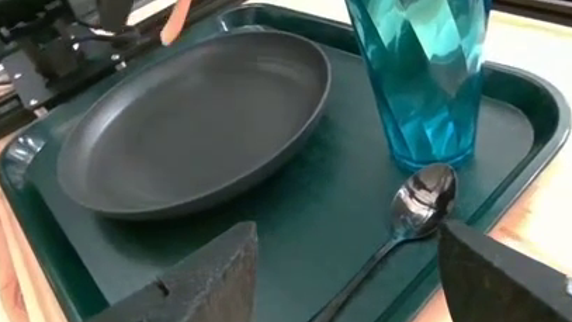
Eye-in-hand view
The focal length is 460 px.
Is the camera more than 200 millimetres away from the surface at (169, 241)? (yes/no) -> yes
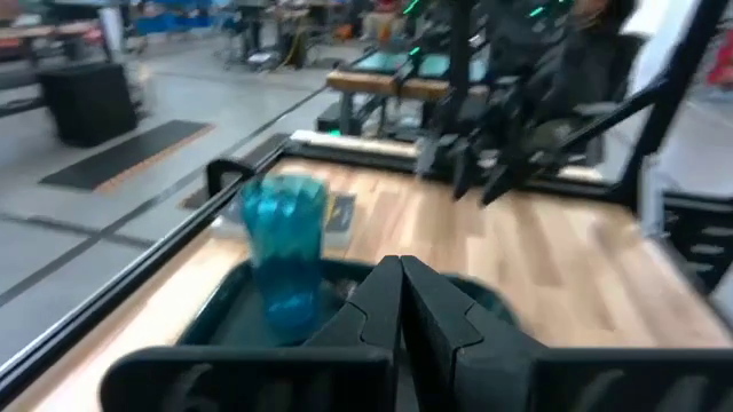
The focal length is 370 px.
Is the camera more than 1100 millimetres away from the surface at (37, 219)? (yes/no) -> yes
